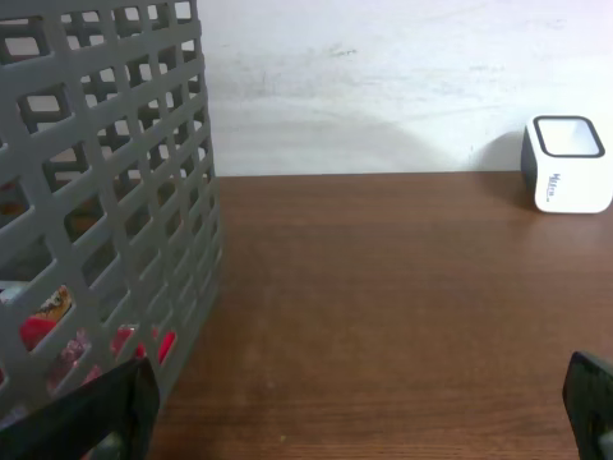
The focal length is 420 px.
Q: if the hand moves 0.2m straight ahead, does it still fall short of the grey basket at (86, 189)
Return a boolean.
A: false
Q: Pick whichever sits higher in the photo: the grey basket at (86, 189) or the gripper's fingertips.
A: the grey basket at (86, 189)
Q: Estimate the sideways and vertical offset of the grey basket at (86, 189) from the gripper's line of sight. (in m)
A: 0.114m left, then 0.013m up
